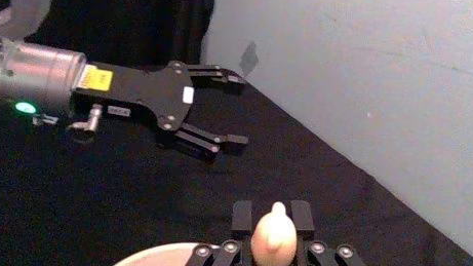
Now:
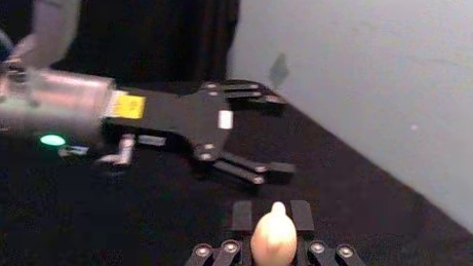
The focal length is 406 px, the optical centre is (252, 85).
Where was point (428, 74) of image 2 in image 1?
[382, 65]
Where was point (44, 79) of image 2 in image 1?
[18, 50]
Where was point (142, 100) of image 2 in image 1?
[110, 74]
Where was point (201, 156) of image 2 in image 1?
[164, 126]
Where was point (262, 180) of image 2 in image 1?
[218, 149]
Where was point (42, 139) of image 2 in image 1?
[16, 106]
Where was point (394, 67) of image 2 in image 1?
[353, 57]
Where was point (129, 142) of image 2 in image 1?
[97, 111]
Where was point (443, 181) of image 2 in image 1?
[391, 163]
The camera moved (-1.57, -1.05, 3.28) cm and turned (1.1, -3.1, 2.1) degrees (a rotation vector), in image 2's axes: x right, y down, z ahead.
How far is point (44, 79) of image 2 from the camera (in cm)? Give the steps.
Match in image 1: (18, 50)
Lens distortion: small
Corrected for the turn = (18, 50) rotated by (-1.1, 3.1, -2.1) degrees = (46, 67)
Disparity in y = 67 - 79 = -12 px
Pixels from centre = 67 - 85 = -18 px
Depth = (focal length * move down - pixels from centre * move ahead) / disparity = (406 * (-1.05) - (-18) * 3.28) / (-12) = (-426.3 - (-59.04)) / (-12) = -367.26 / (-12) = 30.6 cm
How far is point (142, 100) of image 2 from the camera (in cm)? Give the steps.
Match in image 1: (110, 74)
Lens distortion: small
Corrected for the turn = (110, 74) rotated by (-1.1, 3.1, -2.1) degrees = (134, 87)
Disparity in y = 87 - 100 = -13 px
Pixels from centre = 87 - 85 = 2 px
Depth = (focal length * move down - pixels from centre * move ahead) / disparity = (406 * (-1.05) - 2 * 3.28) / (-13) = (-426.3 - 6.56) / (-13) = -432.86 / (-13) = 33.3 cm
